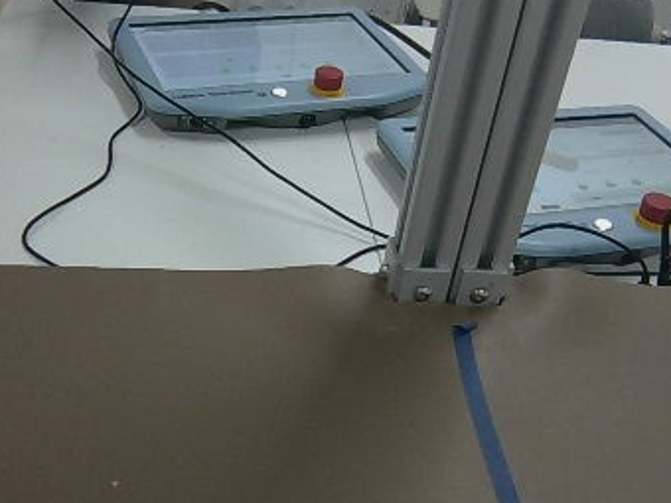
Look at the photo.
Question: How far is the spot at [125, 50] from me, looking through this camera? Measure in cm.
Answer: 89.4 cm or so.

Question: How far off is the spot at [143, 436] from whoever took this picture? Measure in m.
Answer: I'd estimate 0.388 m.

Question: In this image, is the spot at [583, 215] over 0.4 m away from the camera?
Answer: Yes

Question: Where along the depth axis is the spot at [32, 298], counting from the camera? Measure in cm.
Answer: Maybe 45.6 cm.

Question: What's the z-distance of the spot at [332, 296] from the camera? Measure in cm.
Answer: It's 48.8 cm away.

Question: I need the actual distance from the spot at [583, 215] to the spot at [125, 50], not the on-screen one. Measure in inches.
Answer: It's about 18.2 in.

